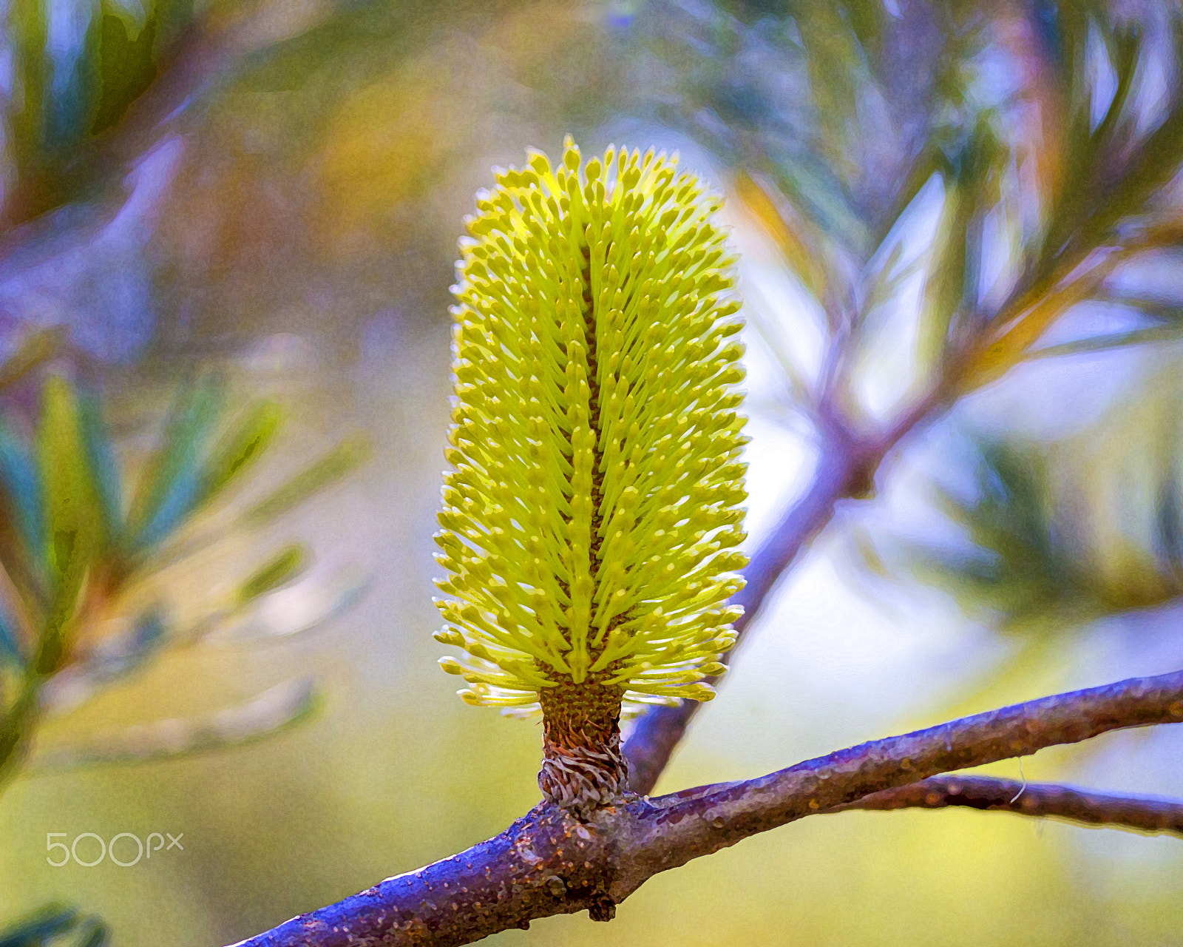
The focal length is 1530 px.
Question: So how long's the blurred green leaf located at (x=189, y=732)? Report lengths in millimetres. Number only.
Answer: 49

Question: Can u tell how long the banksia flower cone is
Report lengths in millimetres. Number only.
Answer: 95

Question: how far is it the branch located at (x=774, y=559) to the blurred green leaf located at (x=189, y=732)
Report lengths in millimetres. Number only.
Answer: 113

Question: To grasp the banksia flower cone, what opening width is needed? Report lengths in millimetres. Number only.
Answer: 42

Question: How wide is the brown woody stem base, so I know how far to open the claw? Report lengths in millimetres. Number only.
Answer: 11

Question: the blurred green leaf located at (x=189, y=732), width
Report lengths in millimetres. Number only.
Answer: 6

